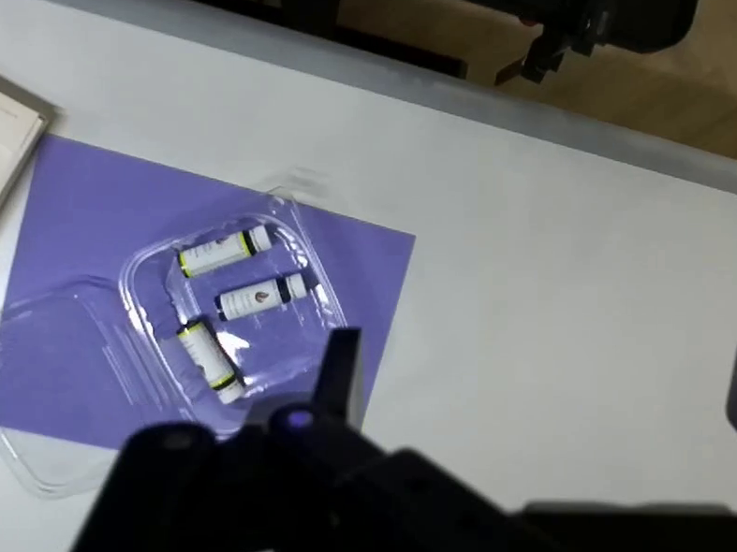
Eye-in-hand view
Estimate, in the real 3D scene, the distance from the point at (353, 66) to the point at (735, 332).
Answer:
47.1 cm
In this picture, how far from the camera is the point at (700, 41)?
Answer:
144.4 cm
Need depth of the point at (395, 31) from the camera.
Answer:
140.1 cm
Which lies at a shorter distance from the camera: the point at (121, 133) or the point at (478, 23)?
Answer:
the point at (121, 133)
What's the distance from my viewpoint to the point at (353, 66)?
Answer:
61.9 cm
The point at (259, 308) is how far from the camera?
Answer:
61.7 cm
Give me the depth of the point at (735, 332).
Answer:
68.8 cm
